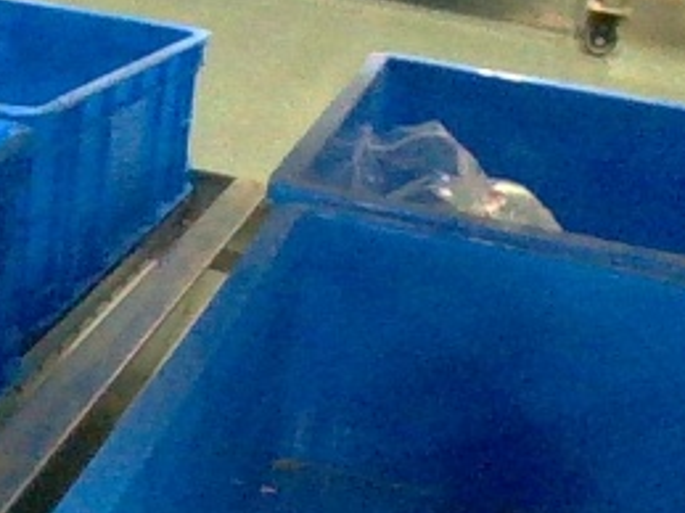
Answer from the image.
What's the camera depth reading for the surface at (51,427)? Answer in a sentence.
The distance from the camera to the surface at (51,427) is 593 millimeters.
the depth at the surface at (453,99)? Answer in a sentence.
Along the camera's viewing axis, the surface at (453,99) is 1022 millimeters out.
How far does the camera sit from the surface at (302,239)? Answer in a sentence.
Measured from the camera, the surface at (302,239) is 585 millimeters away.
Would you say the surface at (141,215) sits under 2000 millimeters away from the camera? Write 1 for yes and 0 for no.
1
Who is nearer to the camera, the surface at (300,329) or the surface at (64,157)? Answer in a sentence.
Between the surface at (300,329) and the surface at (64,157), the lens is nearest to the surface at (300,329).
